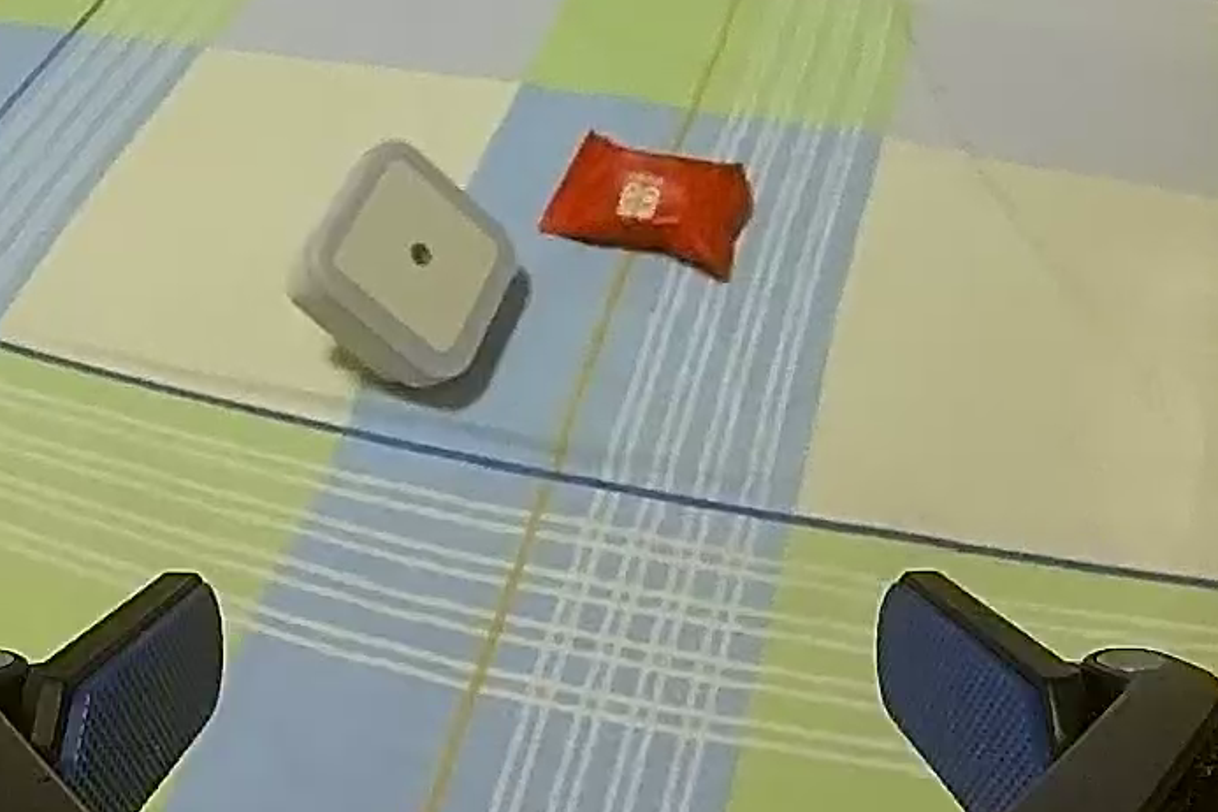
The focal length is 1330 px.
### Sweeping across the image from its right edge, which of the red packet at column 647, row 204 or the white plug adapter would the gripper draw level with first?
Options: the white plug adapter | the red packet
the red packet

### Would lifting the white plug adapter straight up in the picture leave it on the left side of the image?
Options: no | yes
yes

